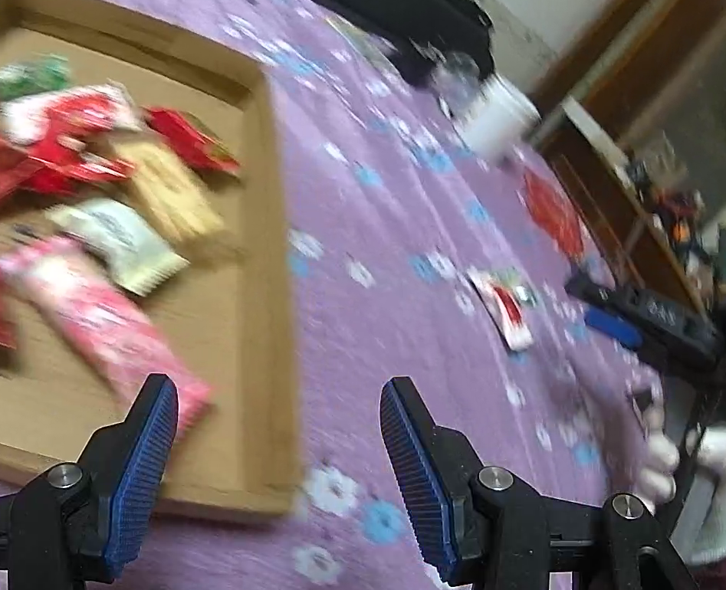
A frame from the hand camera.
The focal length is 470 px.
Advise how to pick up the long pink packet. Grip gently across its middle, without crushing it.
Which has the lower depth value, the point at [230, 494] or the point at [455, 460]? point at [455, 460]
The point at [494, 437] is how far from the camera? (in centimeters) 28.9
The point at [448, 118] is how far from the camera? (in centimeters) 67.4
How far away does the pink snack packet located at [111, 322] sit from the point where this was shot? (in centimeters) 14.3
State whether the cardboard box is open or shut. The cardboard box is open.
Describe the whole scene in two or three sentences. A purple floral cloth covers a surface, with an open brown cardboard box of wrapped snacks and candies on the left. A few more items, including a small wrapped packet and a white cup-like object, lie outside the box. Black gripper jaws with blue ridged pads are in the foreground, and another similar gripper is at the right.
